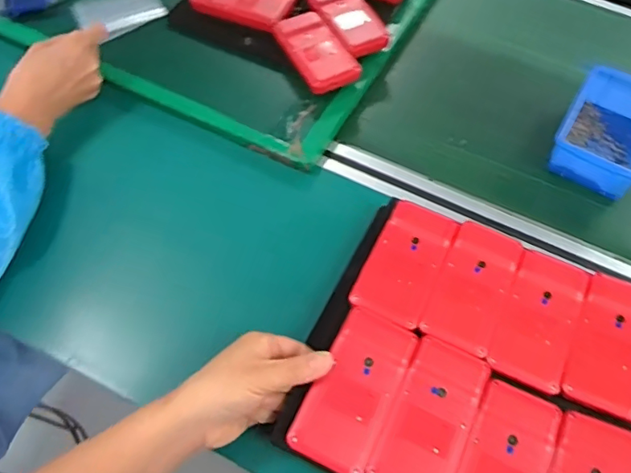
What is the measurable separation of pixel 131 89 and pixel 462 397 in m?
0.50

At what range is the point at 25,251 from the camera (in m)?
0.56

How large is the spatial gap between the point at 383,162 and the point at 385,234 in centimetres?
15.4

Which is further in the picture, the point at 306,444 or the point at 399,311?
the point at 399,311

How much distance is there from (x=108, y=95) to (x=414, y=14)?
16.08 inches

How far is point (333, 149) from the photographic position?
605mm

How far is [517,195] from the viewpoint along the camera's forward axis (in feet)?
2.13

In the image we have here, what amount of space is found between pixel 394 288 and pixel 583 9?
1.986ft

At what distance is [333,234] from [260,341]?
7.88 inches

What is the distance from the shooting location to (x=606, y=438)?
380mm

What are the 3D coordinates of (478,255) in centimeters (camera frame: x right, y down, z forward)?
(15.0, 1.8, 46.7)

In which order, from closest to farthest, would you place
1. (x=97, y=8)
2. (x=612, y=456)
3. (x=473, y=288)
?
(x=612, y=456) < (x=473, y=288) < (x=97, y=8)

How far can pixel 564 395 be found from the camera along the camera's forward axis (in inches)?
16.05

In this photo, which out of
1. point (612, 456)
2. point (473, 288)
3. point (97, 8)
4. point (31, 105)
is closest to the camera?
point (612, 456)

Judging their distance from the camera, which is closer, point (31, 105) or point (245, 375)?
point (245, 375)

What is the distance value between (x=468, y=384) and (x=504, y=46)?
575 mm

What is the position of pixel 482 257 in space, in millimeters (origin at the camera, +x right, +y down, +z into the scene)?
(154, 19, 467)

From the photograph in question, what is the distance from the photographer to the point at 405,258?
46.8cm

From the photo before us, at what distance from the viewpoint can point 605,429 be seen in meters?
0.39

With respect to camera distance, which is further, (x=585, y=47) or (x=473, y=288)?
(x=585, y=47)

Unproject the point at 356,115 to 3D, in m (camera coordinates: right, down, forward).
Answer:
(0.051, -0.148, 0.633)

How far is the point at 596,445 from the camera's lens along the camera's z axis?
380 mm

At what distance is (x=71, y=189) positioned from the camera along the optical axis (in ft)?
1.95
